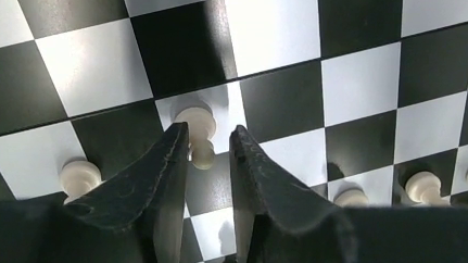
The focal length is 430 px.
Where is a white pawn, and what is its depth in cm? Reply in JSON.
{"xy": [201, 122], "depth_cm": 15.6}
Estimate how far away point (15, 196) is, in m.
0.167
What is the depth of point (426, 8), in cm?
15.4
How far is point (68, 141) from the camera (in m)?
0.158
